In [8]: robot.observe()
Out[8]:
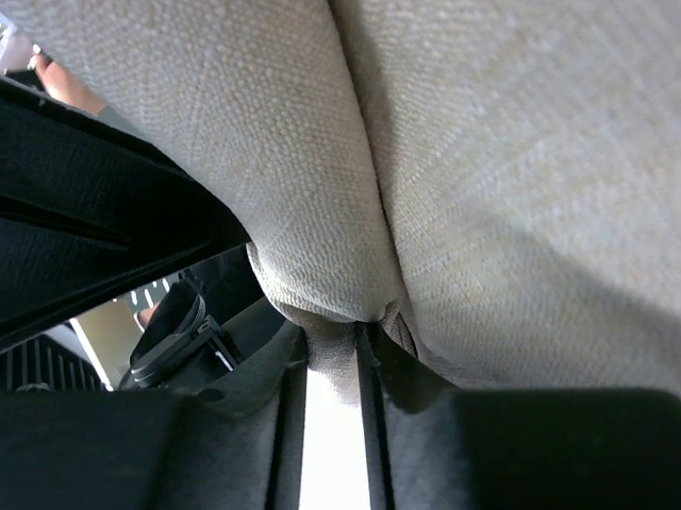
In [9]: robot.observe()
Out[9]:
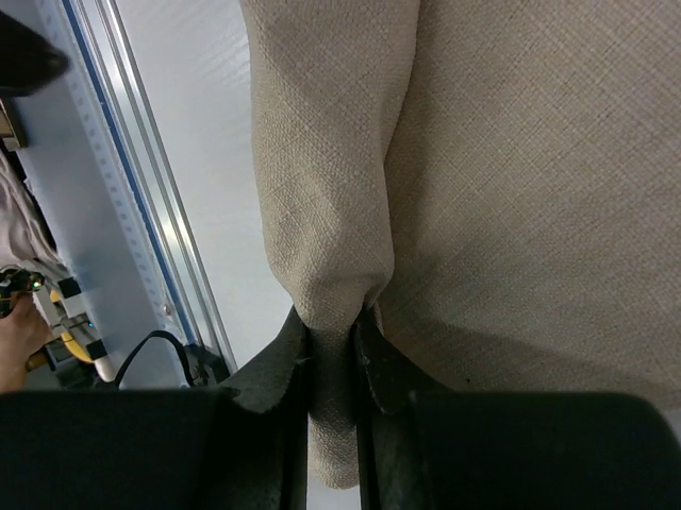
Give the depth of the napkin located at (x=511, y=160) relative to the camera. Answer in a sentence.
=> Its depth is about 9.3 centimeters.
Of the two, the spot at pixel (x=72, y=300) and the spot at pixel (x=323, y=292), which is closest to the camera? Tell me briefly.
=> the spot at pixel (x=323, y=292)
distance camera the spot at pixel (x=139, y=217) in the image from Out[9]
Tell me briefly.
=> Around 29.7 centimeters.
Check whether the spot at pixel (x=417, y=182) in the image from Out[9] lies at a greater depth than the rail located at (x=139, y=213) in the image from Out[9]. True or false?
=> false
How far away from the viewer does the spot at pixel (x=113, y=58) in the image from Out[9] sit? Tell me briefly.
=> Looks like 23.5 centimeters.
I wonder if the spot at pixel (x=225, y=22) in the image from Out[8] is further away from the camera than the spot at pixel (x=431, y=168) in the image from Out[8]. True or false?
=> false
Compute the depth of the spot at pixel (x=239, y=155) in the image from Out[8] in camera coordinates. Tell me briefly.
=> Maybe 9.2 centimeters.
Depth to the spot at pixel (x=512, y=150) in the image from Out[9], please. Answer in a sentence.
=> The spot at pixel (x=512, y=150) in the image from Out[9] sits about 9.2 centimeters away.
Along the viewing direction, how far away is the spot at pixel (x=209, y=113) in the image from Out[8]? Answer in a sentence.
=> It's 8.5 centimeters away.
